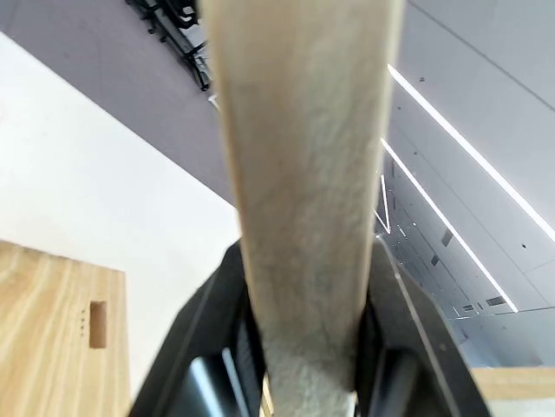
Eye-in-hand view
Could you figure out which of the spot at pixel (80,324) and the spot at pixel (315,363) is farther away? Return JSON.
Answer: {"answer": "spot at pixel (80,324)"}
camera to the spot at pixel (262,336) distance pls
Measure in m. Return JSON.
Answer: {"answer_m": 0.062}
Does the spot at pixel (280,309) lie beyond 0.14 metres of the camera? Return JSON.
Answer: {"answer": false}
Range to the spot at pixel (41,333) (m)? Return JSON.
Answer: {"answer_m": 0.189}
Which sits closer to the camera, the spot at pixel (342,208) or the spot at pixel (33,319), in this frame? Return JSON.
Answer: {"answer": "spot at pixel (342,208)"}
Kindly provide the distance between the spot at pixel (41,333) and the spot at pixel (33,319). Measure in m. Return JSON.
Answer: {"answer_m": 0.012}
